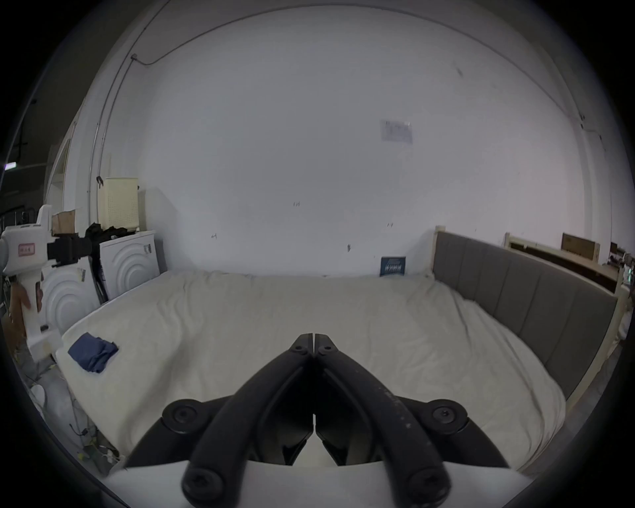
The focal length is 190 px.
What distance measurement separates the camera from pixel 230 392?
0.35 m

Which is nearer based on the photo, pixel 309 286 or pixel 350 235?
pixel 309 286

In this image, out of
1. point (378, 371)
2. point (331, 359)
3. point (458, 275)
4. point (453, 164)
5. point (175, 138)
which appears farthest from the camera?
point (175, 138)

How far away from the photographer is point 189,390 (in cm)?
31.7

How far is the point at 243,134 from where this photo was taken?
3.569 ft

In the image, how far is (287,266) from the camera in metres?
1.27

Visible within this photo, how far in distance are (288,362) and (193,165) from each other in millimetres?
1628

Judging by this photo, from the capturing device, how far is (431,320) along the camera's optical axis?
616mm

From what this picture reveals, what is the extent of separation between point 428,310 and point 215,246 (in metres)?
1.41

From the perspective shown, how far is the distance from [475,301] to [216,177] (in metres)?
1.72

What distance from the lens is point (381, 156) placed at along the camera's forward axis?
106.3 centimetres

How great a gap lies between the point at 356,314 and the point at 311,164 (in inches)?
36.35

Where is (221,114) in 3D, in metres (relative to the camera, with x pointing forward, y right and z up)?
(1.052, -0.740, 1.074)

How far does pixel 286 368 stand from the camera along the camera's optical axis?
0.238 ft

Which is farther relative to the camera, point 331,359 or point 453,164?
point 453,164

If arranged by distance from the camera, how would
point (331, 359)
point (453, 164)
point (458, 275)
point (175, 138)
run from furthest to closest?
point (175, 138) → point (453, 164) → point (458, 275) → point (331, 359)

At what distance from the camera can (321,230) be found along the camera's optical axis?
3.940 feet

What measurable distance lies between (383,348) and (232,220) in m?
1.20

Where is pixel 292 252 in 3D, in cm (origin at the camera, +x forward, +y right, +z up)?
(124.4, -16.9, 1.6)

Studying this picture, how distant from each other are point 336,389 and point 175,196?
1.75 m

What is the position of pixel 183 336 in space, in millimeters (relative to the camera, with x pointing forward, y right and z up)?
(514, -476, -289)

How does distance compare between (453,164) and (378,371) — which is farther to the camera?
(453,164)

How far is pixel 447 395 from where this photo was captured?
30.0 cm
